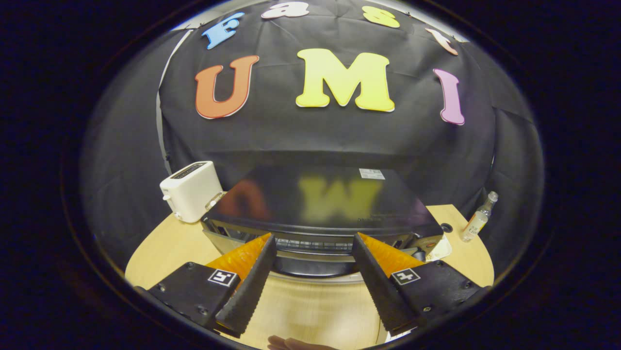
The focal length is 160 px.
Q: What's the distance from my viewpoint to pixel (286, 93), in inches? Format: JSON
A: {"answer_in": 18.5}
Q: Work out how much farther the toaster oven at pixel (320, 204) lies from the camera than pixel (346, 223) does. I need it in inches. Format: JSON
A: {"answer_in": 1.5}
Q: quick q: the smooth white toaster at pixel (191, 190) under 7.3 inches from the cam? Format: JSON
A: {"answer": false}
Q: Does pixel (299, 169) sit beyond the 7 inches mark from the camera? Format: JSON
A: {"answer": true}
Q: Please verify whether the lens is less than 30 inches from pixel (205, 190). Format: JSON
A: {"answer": true}
